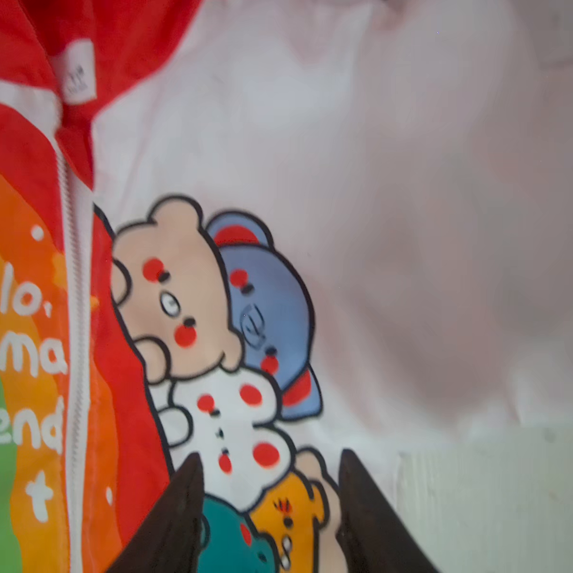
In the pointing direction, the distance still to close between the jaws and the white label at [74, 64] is 15.8 cm.
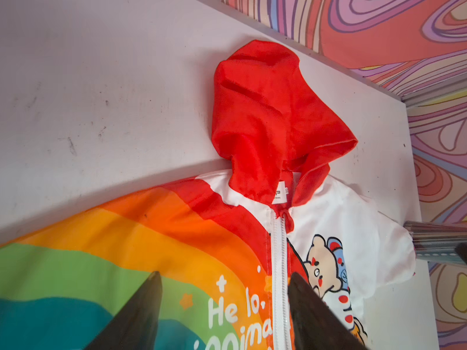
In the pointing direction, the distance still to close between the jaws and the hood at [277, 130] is 17.2 cm.
